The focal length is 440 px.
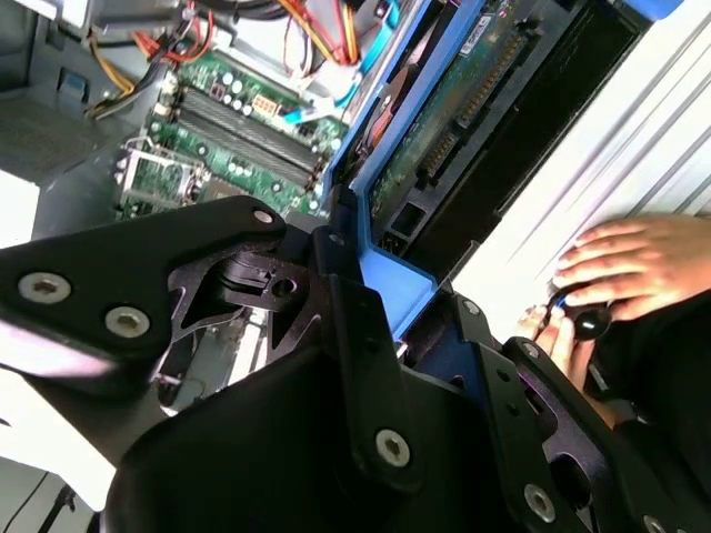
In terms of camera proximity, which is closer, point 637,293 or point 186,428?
point 186,428

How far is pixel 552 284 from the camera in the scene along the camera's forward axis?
49.6 centimetres

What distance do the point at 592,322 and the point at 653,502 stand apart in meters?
0.418

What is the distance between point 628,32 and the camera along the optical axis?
0.108m

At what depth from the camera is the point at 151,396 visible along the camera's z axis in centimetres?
7.0

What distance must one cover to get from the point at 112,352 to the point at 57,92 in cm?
42.8

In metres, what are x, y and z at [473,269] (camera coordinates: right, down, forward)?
(0.133, 0.006, 0.488)

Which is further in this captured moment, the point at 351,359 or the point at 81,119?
the point at 81,119

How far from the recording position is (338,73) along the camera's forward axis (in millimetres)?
377

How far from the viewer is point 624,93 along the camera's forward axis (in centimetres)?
39.3

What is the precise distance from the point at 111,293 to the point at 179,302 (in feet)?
0.073

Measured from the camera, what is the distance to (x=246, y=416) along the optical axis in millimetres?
67

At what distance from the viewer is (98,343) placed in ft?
0.202

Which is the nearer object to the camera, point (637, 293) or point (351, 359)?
point (351, 359)

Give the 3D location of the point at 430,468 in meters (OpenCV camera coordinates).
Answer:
(0.013, 0.034, 0.073)

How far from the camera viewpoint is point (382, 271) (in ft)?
0.423

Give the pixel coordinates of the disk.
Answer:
(444, 123)

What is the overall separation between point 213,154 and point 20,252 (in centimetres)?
35.9
